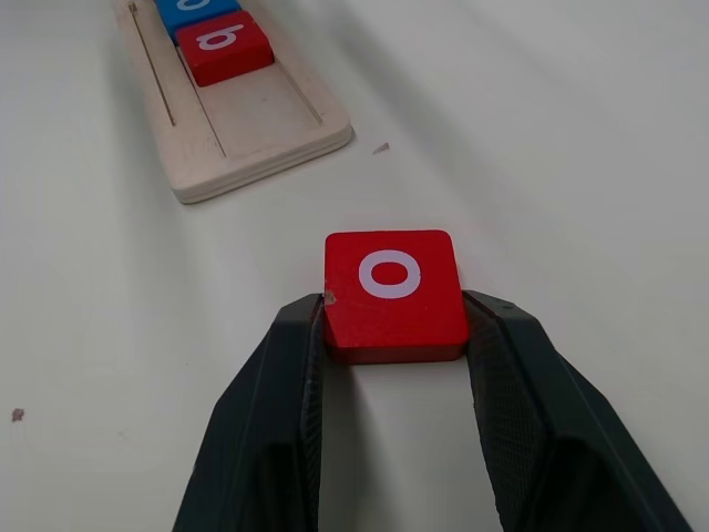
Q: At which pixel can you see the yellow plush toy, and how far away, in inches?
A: I don't see any yellow plush toy in this image.
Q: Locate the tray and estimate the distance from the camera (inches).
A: (238, 139), 6 inches
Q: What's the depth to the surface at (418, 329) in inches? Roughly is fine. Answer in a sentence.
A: In camera coordinates, the surface at (418, 329) has a depth of 4 inches.
